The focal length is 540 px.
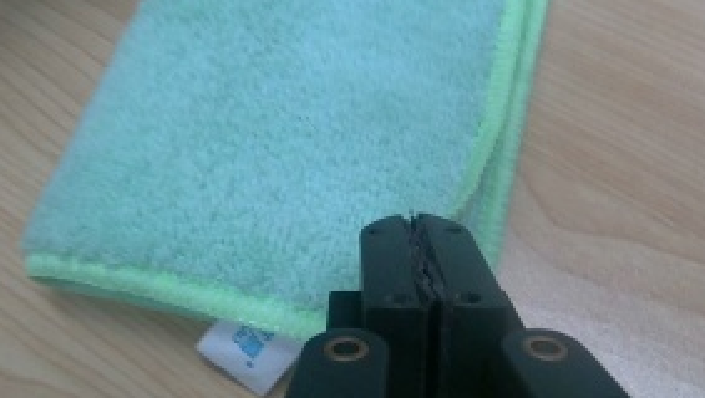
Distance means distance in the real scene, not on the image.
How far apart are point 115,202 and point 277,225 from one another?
54 millimetres

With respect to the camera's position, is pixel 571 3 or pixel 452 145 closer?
pixel 452 145

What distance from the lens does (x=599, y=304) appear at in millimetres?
131

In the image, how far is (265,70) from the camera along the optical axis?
0.18 metres

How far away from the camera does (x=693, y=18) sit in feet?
0.55

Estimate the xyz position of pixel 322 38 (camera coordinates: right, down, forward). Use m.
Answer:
(-0.010, -0.052, 0.180)

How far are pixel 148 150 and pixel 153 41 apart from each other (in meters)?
0.05

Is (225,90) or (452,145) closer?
(452,145)

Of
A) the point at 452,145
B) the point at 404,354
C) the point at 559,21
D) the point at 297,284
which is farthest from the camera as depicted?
the point at 559,21

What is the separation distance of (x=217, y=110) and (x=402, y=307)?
0.12 metres

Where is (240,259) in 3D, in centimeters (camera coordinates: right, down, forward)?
(-2.8, 1.6, 13.8)

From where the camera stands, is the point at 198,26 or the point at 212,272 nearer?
the point at 212,272

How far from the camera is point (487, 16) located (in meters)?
0.17

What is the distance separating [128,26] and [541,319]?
17.5 cm

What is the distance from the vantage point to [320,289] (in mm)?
127

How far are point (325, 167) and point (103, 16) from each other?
119 millimetres

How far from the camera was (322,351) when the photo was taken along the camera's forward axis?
70 millimetres

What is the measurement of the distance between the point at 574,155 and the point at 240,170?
0.10 m

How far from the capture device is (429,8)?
179 mm

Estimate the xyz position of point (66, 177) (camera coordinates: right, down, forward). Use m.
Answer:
(-0.089, -0.006, 0.171)

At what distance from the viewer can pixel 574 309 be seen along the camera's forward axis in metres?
0.13

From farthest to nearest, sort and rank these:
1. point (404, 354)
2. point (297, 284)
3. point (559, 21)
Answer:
point (559, 21) → point (297, 284) → point (404, 354)

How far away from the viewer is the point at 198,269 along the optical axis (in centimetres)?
14.0
